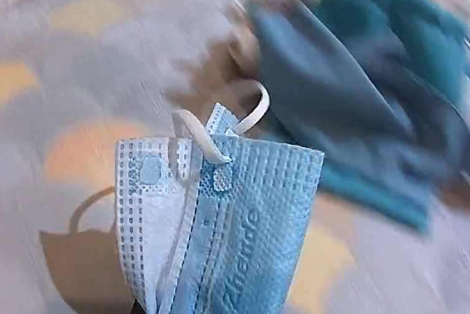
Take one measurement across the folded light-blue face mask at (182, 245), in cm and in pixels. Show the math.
Actual size: about 4.6 cm
Opposite edges: (116, 231), (294, 271)
Size in pixels = sqrt((294 - 116)^2 + (271 - 231)^2) = 182 px
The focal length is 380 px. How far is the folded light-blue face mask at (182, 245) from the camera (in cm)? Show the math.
Depth = focal length * actual size / size in pixels = 380 * 4.6 / 182 = 9.6 cm
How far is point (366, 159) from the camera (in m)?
0.17
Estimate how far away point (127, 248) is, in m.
0.10
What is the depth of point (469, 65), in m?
0.15
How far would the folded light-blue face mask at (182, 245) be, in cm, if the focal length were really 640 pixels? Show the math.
Depth = focal length * actual size / size in pixels = 640 * 4.6 / 182 = 16.2 cm
